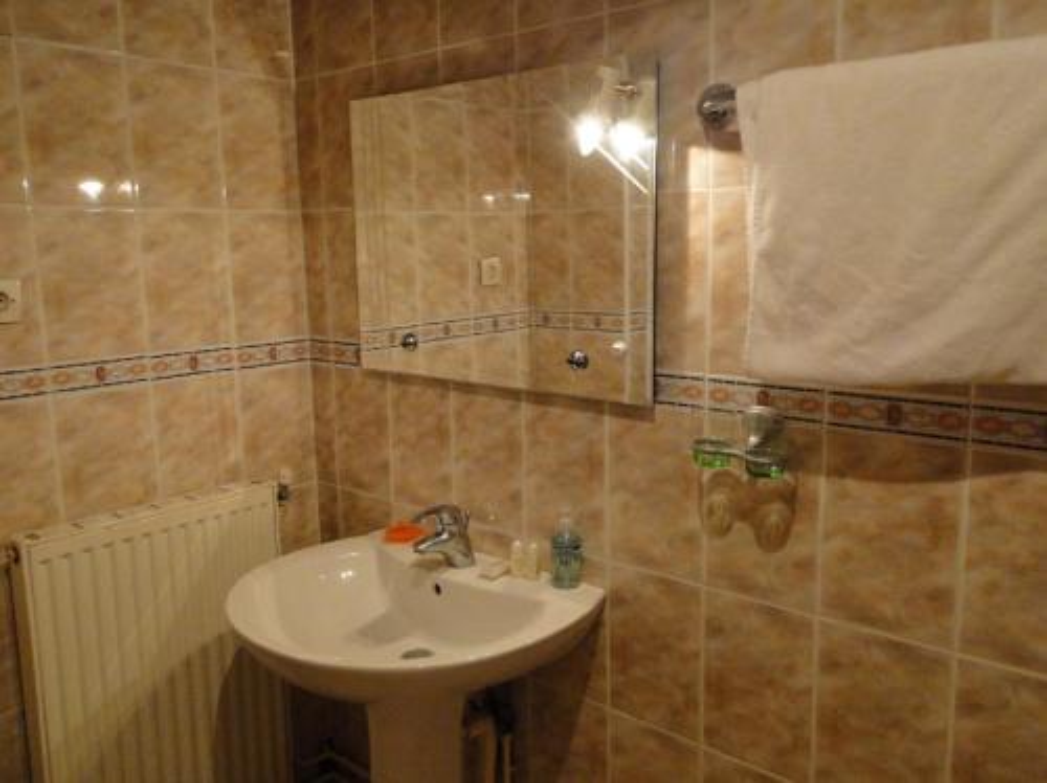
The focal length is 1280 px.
Need the bigger of the beige wall tile located at (890,532) and the small amenity bottle located at (566,555).
A) the small amenity bottle
B) the beige wall tile
B

Looking at the beige wall tile located at (890,532), how wide is it?
A) 0.36 metres
B) 0.21 metres
B

0.12 metres of clearance, enough for the wall-mounted holder located at (754,449)?
A) No
B) Yes
A

